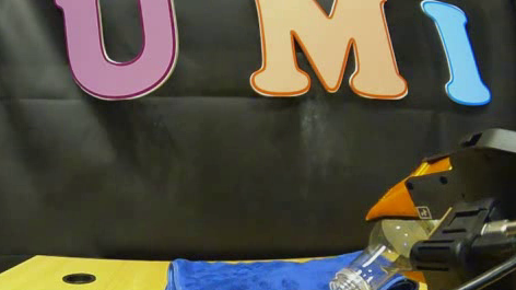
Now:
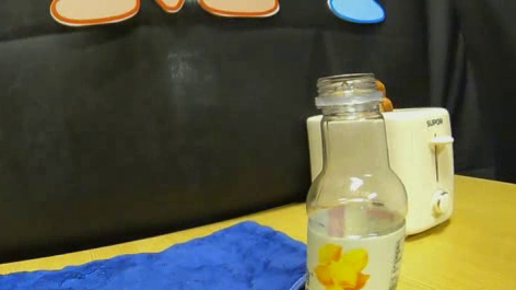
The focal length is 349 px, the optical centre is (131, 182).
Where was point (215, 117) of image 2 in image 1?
[352, 174]
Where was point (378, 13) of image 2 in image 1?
[485, 96]
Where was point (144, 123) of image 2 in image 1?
[303, 172]
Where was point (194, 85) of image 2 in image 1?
[340, 150]
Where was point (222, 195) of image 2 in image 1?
[347, 234]
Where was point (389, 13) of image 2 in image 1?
[494, 95]
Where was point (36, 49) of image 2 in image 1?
[233, 107]
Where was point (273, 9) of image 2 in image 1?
[403, 93]
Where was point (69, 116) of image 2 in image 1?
[252, 159]
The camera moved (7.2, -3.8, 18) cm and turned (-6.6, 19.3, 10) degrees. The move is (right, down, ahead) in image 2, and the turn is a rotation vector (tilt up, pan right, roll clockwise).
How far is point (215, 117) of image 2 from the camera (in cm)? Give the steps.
Match in image 1: (352, 174)
Lens distortion: too large to triangulate
Estimated depth ≈ 47.1 cm
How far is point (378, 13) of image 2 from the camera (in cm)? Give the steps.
Match in image 1: (485, 96)
Lens distortion: too large to triangulate
Estimated depth ≈ 45.8 cm
